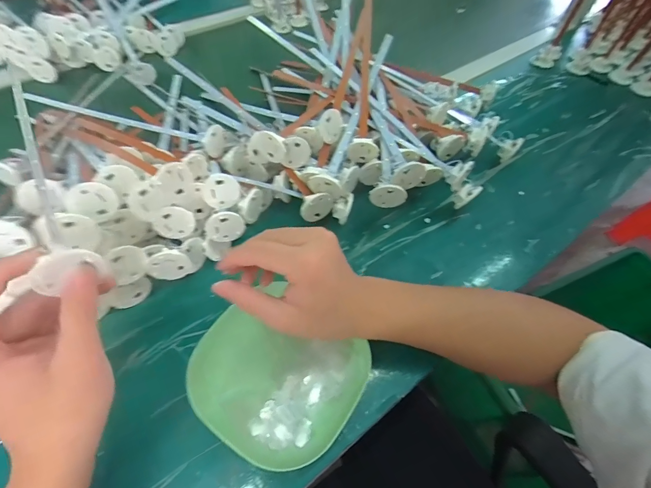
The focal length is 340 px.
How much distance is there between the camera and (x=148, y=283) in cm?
35.0

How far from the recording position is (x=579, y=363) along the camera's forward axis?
0.28 meters

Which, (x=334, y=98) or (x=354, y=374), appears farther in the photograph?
(x=334, y=98)

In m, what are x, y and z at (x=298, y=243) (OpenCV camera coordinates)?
(-0.020, -0.001, 0.251)

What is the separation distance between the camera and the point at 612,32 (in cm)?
69.8

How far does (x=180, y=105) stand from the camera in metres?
0.54

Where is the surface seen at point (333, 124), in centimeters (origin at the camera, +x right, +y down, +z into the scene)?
(1.0, -14.4, 41.2)

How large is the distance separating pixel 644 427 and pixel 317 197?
12.53 inches

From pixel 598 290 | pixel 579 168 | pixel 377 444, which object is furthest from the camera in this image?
pixel 598 290

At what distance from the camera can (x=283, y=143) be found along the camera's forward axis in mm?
384

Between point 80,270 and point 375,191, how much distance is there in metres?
0.27

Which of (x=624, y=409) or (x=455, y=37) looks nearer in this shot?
(x=624, y=409)

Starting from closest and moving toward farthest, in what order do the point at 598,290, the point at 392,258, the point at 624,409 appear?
the point at 624,409 < the point at 392,258 < the point at 598,290

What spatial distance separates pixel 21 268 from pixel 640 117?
0.81 meters

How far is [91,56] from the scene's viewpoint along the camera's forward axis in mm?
591

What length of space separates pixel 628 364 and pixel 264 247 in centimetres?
29.8

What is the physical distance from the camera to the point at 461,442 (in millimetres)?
534

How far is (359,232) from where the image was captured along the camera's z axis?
415mm

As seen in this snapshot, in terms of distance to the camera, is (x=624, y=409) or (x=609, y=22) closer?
(x=624, y=409)

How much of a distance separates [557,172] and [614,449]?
399 millimetres

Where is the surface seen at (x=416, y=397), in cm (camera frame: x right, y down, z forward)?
(15.2, 25.5, 57.2)

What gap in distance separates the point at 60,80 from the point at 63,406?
62.7 cm

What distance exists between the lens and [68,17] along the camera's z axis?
606 millimetres
